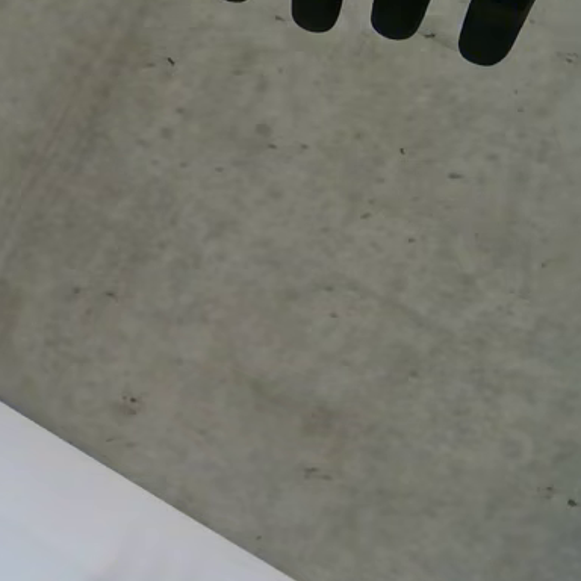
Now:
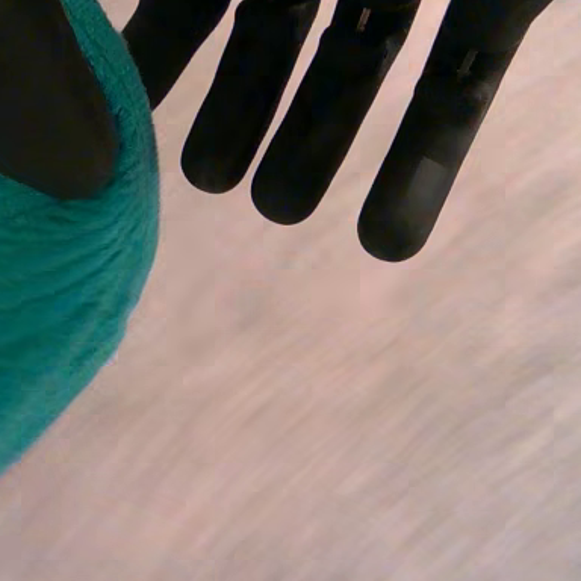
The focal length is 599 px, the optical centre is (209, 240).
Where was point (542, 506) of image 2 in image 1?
out of view
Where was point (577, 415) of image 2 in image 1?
out of view
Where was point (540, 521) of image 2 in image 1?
out of view
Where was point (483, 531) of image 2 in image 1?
out of view
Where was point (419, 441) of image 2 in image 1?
out of view
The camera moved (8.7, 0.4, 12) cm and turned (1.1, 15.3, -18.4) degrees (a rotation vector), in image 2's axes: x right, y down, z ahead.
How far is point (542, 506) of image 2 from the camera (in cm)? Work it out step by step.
Same point in image 1: out of view, so can't triangulate
Depth by eye ≈ 56.4 cm
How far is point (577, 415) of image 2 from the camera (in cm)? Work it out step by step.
Same point in image 1: out of view, so can't triangulate
Depth by eye ≈ 57.1 cm
